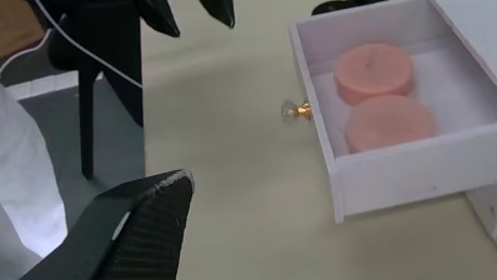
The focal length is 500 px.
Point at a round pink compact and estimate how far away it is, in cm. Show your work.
Pixel: (376, 69)
Endpoints: (335, 80), (412, 64)
Span in the image = √((412 − 335)² + (80 − 64)²) = 79 px
True span ≈ 5.4 cm
Distance = focal length × true span / span in the image = 500 × 5.4 / 79 = 34.2 cm
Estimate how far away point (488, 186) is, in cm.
31.9
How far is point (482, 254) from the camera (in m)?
0.33
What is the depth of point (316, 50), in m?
0.36
